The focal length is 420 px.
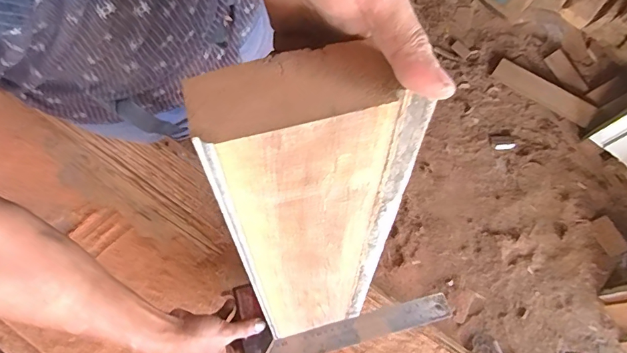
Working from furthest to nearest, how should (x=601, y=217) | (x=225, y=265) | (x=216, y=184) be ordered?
(x=601, y=217), (x=225, y=265), (x=216, y=184)

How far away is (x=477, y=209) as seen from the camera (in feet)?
4.248

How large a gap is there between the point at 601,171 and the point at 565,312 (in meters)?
0.437

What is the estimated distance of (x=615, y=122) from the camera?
1.172 m

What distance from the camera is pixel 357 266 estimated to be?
0.416m

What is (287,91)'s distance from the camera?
20.9 cm

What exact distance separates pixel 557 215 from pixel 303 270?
46.92 inches

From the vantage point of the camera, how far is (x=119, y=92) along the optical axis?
1.386ft

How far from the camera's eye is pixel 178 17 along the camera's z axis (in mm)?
357

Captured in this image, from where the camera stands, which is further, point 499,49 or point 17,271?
point 499,49

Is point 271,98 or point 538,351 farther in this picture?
point 538,351

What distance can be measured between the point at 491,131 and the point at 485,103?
96 mm

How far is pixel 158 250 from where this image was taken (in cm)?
66.4

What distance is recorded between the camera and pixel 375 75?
0.707ft

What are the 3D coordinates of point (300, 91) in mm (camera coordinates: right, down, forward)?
(-7, -43, 209)

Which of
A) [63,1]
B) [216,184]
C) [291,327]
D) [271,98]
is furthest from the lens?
[291,327]

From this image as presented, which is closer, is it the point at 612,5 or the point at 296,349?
the point at 296,349

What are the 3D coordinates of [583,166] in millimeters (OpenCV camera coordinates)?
(832, -31, 1293)

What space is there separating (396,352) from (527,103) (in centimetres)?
104.8

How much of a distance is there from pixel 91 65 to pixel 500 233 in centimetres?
122.1

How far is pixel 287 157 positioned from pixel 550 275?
50.91 inches

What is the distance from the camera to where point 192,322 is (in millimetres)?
515

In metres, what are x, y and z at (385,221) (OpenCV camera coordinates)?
(0.059, 0.037, 0.344)
